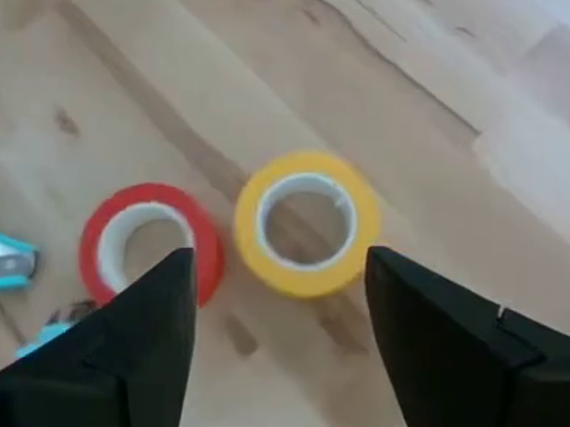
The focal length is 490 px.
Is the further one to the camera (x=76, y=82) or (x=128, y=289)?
(x=76, y=82)

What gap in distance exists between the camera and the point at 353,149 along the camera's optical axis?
0.813ft

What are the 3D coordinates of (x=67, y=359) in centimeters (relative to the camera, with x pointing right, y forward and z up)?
(-2.7, 6.0, -1.8)

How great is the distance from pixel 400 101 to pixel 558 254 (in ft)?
0.33

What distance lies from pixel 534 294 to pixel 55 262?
0.23m

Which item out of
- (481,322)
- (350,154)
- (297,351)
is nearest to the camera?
(481,322)

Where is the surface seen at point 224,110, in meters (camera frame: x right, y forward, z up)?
(-0.032, 0.255, 0.054)

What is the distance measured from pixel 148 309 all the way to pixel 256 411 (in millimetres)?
163

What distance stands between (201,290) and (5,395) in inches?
7.60

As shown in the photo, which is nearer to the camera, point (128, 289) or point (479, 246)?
point (128, 289)

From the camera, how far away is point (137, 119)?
10.07 inches

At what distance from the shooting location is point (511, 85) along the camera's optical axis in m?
0.25

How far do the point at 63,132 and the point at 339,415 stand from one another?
197 millimetres

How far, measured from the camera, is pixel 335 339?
0.23 meters

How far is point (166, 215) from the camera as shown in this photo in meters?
0.23

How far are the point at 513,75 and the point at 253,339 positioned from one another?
0.18 m

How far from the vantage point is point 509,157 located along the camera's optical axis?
0.24m

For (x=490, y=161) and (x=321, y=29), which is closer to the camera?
(x=490, y=161)

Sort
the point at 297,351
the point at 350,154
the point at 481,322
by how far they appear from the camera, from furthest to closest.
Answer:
1. the point at 350,154
2. the point at 297,351
3. the point at 481,322

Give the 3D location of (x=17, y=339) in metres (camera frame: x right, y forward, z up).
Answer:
(-0.129, 0.230, -0.061)

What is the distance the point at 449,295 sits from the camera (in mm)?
85

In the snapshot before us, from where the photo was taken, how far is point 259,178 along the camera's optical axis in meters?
0.23

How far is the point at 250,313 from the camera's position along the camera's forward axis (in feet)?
0.76
